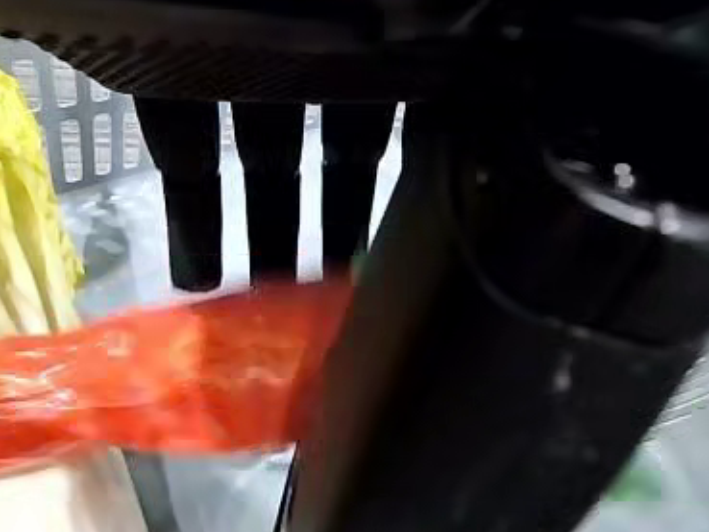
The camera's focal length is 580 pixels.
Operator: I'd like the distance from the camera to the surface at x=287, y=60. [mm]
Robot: roughly 59 mm
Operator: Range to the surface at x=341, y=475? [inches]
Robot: roughly 3.0 in
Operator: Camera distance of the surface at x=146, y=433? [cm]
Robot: roughly 9.8 cm
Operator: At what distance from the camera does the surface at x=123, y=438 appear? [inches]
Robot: roughly 3.9 in
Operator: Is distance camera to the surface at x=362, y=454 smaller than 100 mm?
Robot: yes
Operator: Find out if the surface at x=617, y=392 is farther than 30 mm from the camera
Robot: yes
